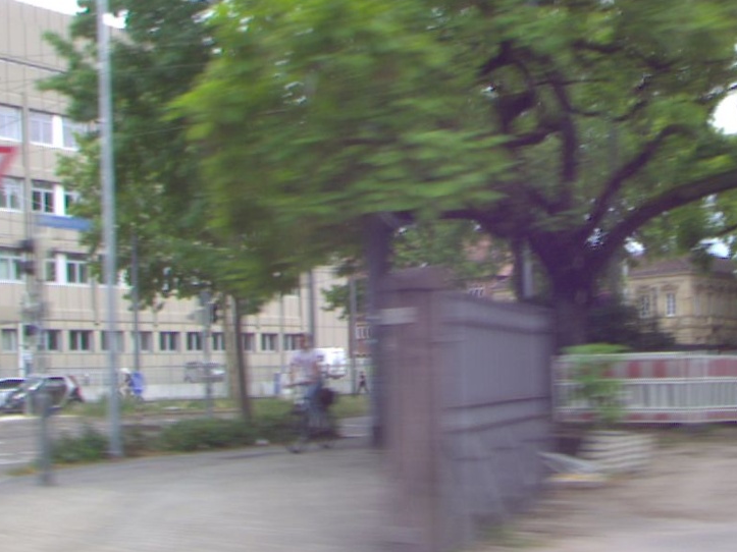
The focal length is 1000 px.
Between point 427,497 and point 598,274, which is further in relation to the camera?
point 598,274

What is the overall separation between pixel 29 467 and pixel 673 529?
11520 millimetres

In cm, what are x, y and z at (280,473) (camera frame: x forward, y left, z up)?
(1269, 109, -239)

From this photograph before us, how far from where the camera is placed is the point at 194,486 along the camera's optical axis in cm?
1175

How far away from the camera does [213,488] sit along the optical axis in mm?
11402

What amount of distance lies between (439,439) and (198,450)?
12.3 metres

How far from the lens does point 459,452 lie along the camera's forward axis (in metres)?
6.72

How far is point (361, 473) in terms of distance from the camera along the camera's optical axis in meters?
12.0

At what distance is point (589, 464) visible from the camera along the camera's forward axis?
35.1 ft

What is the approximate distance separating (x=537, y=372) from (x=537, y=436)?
22.2 inches

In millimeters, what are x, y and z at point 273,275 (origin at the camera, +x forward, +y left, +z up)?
(12739, 1138, -14)

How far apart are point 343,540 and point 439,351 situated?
6.40 feet

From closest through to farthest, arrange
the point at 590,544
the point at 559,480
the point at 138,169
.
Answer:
the point at 590,544
the point at 559,480
the point at 138,169

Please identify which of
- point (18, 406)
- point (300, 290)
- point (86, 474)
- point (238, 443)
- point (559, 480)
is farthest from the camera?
point (18, 406)

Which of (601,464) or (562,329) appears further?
(562,329)

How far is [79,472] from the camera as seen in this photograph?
15267 mm

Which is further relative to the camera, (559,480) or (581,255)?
(581,255)

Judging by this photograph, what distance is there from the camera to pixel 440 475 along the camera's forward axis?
21.7ft

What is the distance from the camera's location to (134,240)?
4649 cm

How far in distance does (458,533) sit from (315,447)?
1085 cm

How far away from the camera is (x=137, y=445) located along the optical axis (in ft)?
61.1

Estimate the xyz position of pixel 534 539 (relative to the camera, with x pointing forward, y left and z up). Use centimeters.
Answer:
(711, -121, -185)

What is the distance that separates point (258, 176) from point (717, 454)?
588cm
